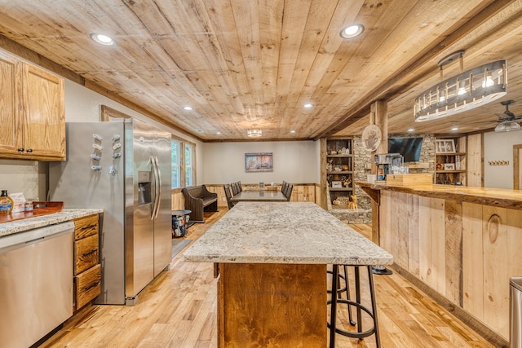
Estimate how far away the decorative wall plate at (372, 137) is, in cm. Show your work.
Endpoints: (371, 123), (371, 151)
Physical size ≈ 40.3 cm
Size in the image = 151 - 123 = 28 px
Focal length ≈ 250 px
Distance from the camera = focal length × physical size / size in the image = 250 × 40.3 / 28 = 359.8 cm
